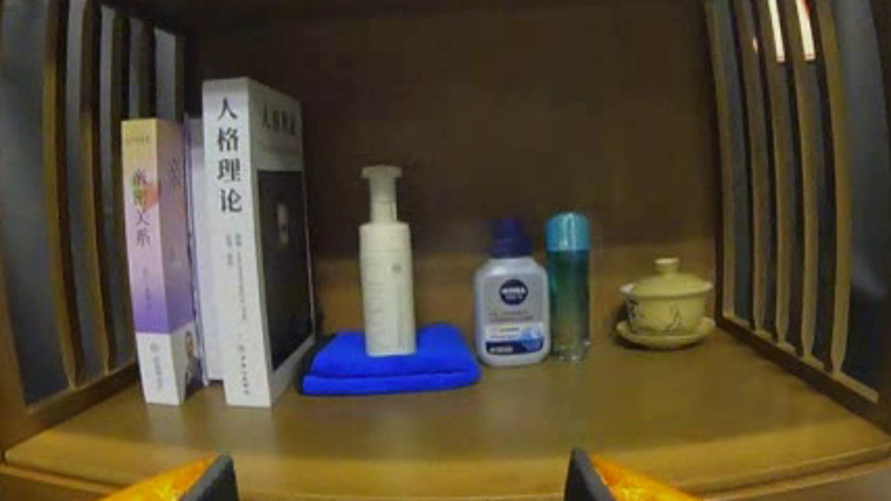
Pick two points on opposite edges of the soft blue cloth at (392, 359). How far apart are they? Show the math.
Real size ~ 12.4 cm
Opposite edges: (312, 365), (472, 354)
Apparent size = sqrt((472 - 312)**2 + (365 - 354)**2) = 160 px
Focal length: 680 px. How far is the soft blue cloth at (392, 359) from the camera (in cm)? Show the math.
Depth = focal length * real size / apparent size = 680 * 12.4 / 160 = 52.7 cm
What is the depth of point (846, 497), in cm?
28.3
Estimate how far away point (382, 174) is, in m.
0.568
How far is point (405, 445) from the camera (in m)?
0.395
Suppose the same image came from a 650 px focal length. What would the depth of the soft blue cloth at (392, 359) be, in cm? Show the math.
Depth = focal length * real size / apparent size = 650 * 12.4 / 160 = 50.4 cm
